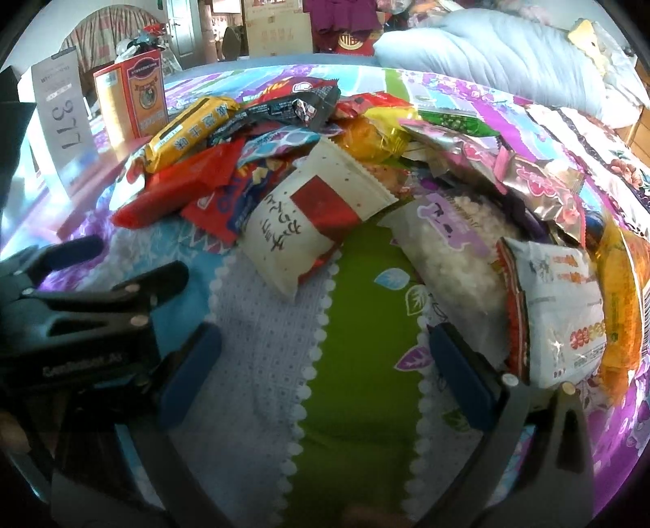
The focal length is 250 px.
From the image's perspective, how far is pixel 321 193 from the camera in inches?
4.37

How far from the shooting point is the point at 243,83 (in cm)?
44.8

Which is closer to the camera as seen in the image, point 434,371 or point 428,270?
point 434,371

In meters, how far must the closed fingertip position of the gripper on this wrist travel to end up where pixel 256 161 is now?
0.11

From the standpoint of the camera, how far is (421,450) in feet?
0.22

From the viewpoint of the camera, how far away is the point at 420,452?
67 millimetres

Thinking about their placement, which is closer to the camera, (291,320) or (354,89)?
(291,320)

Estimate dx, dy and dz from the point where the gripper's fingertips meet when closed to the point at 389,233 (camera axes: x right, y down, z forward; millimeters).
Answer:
(39, -51, 12)

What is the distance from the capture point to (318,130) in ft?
0.45

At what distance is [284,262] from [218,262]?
0.05 metres

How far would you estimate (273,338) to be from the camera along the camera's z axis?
102 mm

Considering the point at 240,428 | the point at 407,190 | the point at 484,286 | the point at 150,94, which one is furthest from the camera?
the point at 150,94

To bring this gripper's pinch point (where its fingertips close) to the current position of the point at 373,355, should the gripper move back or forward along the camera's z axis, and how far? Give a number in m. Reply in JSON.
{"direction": "back", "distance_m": 0.032}

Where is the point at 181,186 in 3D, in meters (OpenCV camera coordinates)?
(-0.087, -0.045, 0.134)

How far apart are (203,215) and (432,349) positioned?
13.7 centimetres

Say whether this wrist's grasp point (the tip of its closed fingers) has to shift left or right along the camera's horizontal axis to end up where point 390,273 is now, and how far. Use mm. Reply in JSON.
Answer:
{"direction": "right", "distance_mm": 35}

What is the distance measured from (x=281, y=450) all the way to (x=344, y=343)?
2.03 inches

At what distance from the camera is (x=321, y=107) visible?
128 mm

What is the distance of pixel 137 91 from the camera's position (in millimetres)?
202

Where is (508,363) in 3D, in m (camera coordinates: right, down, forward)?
(0.085, 0.048, 0.082)

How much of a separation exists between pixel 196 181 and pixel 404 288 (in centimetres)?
13.1

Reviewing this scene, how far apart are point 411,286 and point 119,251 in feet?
0.63

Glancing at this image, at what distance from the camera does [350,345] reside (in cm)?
10.0

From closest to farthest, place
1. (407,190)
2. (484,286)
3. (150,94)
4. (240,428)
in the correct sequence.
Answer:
(240,428)
(484,286)
(407,190)
(150,94)

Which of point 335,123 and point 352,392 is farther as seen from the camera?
point 335,123

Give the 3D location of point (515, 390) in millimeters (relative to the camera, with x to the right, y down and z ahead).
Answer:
(61, 41, 51)

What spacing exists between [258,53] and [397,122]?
169.7 cm
